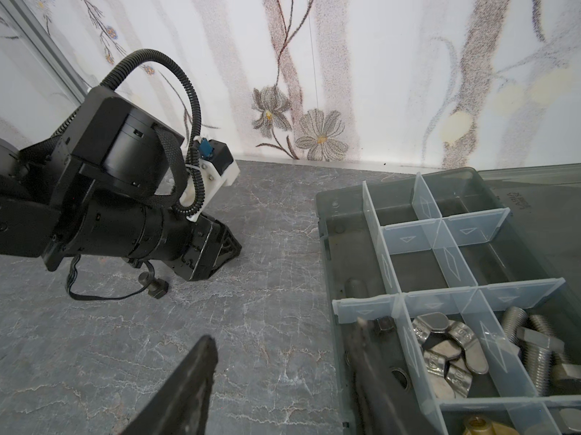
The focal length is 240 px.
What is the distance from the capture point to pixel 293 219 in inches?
15.10

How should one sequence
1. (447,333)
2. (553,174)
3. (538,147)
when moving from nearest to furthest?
(447,333) < (553,174) < (538,147)

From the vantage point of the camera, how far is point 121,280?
0.375 metres

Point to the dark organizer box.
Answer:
(326,210)

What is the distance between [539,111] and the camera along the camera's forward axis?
0.323 m

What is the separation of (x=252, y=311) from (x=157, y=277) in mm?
168

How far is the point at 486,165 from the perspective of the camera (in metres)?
0.390

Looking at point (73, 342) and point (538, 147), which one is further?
point (538, 147)

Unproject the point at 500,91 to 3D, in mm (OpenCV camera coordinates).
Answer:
(268, -152, 323)

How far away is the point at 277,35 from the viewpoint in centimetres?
36.5

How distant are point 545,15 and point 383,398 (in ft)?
1.311

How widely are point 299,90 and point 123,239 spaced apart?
0.342m

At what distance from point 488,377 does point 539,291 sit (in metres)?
0.082

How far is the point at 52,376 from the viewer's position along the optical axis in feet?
0.992

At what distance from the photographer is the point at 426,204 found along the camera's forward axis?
0.983 ft

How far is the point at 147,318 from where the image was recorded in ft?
1.070

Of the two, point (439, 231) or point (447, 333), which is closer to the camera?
point (447, 333)

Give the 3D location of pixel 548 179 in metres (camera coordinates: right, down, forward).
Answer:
(0.318, -0.045, 0.319)
